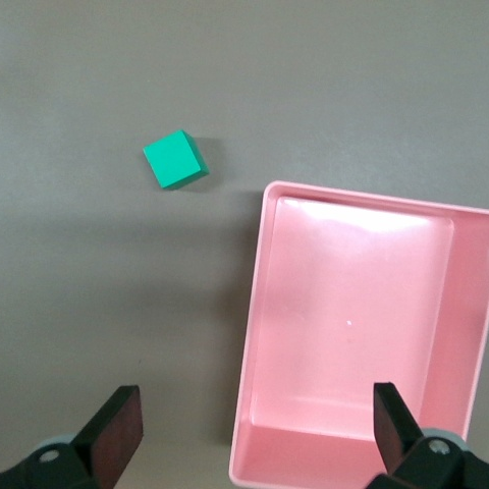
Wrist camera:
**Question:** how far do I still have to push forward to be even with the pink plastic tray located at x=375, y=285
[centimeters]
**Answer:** Around 32 cm

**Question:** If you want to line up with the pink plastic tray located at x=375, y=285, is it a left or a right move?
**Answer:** Right

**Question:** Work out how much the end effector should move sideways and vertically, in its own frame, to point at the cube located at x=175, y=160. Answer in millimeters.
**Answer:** Left by 103 mm and up by 121 mm

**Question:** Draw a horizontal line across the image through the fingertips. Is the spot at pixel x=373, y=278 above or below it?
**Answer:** Above

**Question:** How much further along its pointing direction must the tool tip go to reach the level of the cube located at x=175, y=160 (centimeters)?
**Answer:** Around 28 cm

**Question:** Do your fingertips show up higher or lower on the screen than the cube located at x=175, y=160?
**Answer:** Lower

